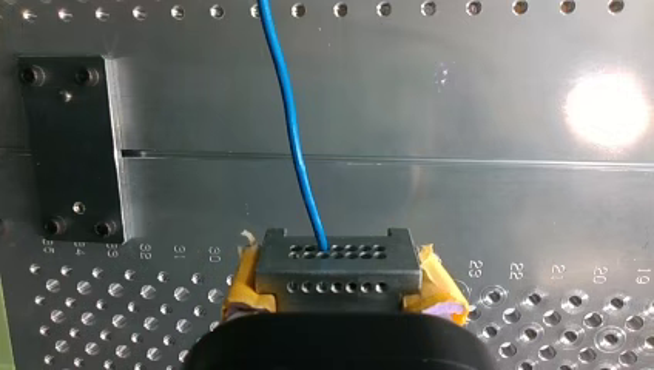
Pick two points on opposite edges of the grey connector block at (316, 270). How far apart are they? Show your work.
Actual size ≈ 4.1 cm
Edges: (255, 270), (420, 270)
Apparent size = 420 - 255 = 165 px
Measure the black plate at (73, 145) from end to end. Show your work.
Actual size ≈ 9.7 cm
Edges: (59, 58), (87, 241)
Apparent size = sqrt((87 - 59)^2 + (241 - 58)^2) = 185 px
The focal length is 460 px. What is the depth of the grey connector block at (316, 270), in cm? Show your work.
Distance = focal length * actual size / apparent size = 460 * 4.1 / 165 = 11.4 cm
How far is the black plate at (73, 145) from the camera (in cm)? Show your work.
Distance = focal length * actual size / apparent size = 460 * 9.7 / 185 = 24.1 cm
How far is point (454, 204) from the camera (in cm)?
23.3
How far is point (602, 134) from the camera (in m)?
0.215
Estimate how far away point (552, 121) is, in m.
0.217
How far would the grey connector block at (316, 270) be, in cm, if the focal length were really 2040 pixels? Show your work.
Distance = focal length * actual size / apparent size = 2040 * 4.1 / 165 = 50.7 cm
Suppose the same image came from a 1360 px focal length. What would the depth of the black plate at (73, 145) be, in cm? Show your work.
Distance = focal length * actual size / apparent size = 1360 * 9.7 / 185 = 71.3 cm
